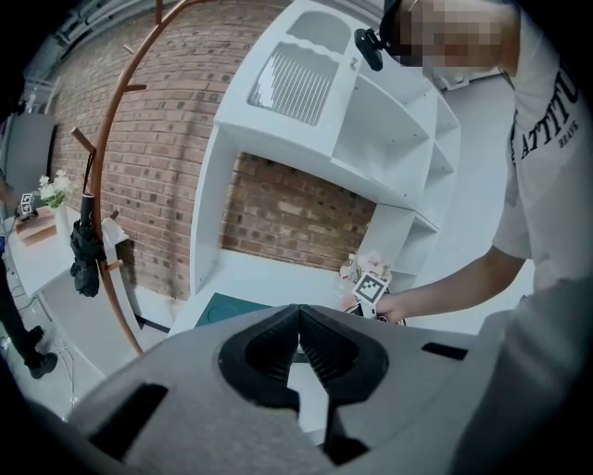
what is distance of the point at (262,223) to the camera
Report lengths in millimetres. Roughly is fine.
661 millimeters
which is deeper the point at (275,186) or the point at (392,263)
The point at (275,186)
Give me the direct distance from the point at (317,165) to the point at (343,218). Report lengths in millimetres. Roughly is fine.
394 millimeters
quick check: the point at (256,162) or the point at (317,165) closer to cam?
The point at (317,165)
